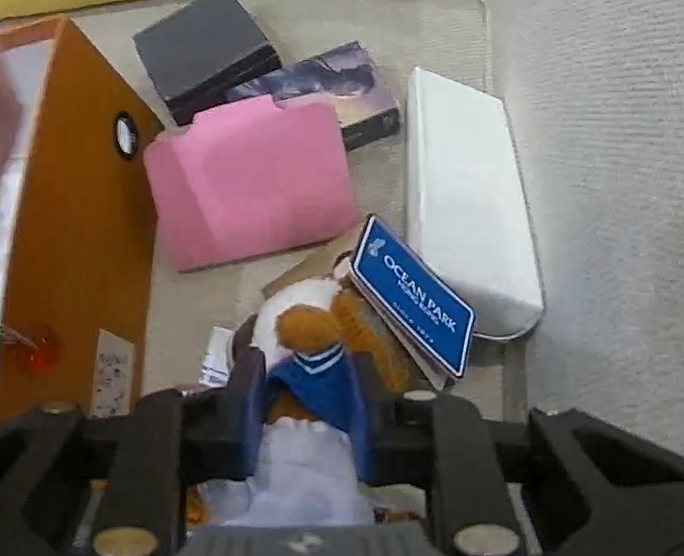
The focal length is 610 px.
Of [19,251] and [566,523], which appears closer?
[566,523]

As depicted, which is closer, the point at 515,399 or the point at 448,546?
the point at 448,546

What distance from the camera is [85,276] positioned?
0.909 feet

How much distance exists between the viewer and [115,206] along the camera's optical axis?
1.009ft

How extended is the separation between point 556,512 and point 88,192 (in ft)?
0.868

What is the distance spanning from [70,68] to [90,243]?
8.6 cm

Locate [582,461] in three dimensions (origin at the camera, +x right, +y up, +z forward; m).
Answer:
(0.032, -0.025, 0.076)

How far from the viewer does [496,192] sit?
0.297 m

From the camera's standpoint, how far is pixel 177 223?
33.0 cm

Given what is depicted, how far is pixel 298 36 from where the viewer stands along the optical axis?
398mm

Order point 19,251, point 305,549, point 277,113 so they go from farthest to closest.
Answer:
point 277,113 > point 19,251 > point 305,549

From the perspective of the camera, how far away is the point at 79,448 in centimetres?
8.2

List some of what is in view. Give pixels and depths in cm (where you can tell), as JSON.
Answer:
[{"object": "blue tag", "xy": [413, 295]}, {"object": "pink folder", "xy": [253, 180], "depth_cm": 32.1}, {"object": "plush panda", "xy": [319, 340]}, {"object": "white box", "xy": [463, 176]}, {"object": "red bead", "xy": [43, 353], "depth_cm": 23.8}, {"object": "dark book", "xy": [335, 85], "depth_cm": 34.1}]

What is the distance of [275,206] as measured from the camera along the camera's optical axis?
12.89 inches

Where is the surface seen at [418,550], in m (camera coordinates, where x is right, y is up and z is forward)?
(0.008, -0.029, 0.060)

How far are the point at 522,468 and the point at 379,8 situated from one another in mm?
377

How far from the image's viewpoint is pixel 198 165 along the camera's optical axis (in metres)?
0.317

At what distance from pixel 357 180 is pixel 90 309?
166 mm
